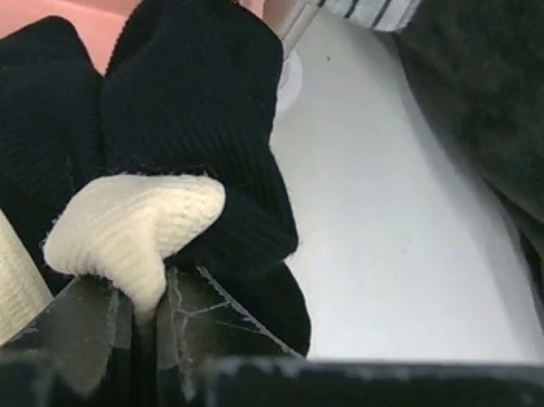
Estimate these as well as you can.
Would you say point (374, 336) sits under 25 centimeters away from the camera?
No
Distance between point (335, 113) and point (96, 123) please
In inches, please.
10.7 inches
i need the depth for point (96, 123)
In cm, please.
13.5 centimeters
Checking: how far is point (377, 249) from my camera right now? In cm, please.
37.4 centimeters
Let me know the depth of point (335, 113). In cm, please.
39.6 centimeters
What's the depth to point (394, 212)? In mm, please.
388 millimeters
